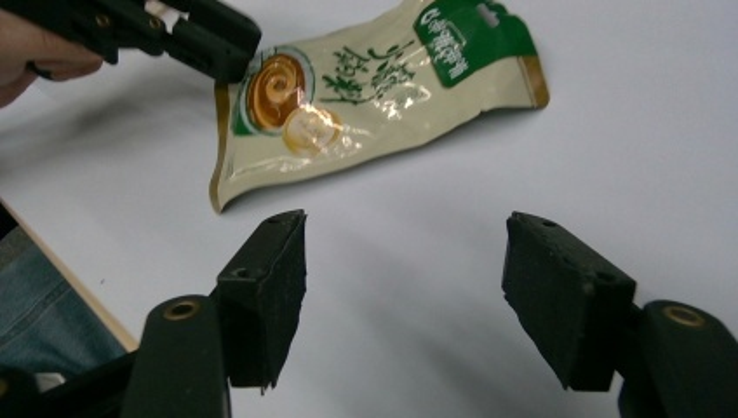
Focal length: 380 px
the pouch seen at column 375, row 82 camera range (cm): 20
farthest of pixel column 131, row 253 and pixel column 308, row 384: pixel column 131, row 253
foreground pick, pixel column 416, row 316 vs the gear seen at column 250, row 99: No gear visible
pixel column 295, row 241 camera range (cm): 9
